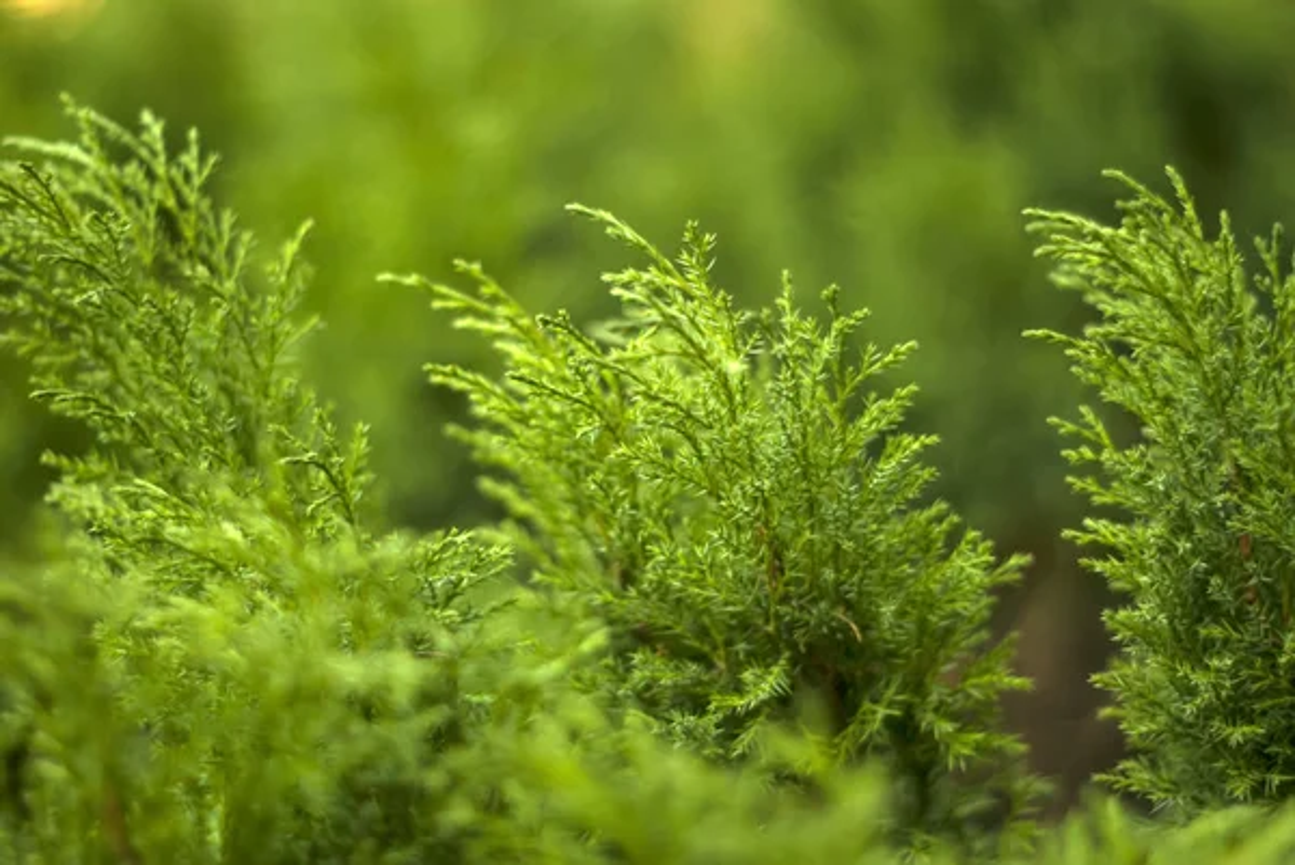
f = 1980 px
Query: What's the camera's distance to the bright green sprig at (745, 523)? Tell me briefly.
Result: About 577 mm from the camera.
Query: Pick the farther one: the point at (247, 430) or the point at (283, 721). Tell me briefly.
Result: The point at (247, 430) is deeper.
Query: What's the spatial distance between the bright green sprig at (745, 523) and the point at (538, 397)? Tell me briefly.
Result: approx 80 mm
